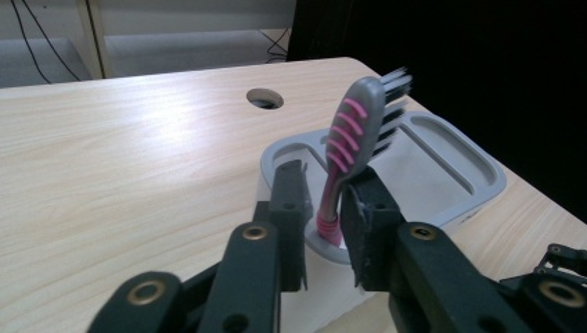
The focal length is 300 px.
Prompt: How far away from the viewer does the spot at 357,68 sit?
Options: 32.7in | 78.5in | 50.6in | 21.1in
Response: 21.1in

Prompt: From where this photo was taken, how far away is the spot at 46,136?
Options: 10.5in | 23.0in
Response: 10.5in

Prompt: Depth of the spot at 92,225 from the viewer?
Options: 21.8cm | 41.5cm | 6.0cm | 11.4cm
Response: 21.8cm

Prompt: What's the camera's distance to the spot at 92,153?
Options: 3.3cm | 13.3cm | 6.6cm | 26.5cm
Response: 26.5cm

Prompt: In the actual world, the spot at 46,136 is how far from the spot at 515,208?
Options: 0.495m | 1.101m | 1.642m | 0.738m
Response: 0.495m

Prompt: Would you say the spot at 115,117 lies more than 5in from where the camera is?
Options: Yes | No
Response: Yes

